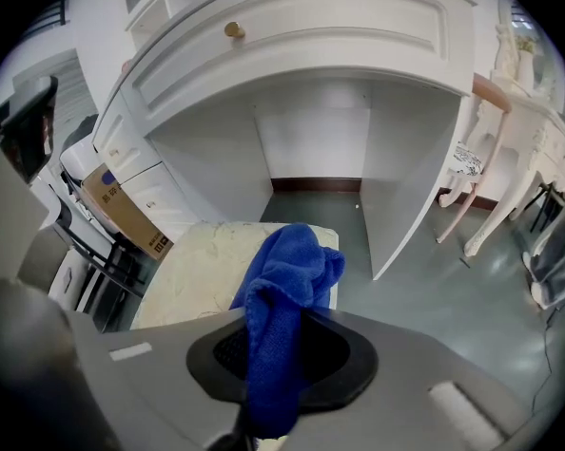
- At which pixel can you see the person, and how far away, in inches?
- I can't find the person in this picture.
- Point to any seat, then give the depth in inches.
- (x=195, y=270), 6.2 inches
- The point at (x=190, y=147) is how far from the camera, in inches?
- 14.3 inches
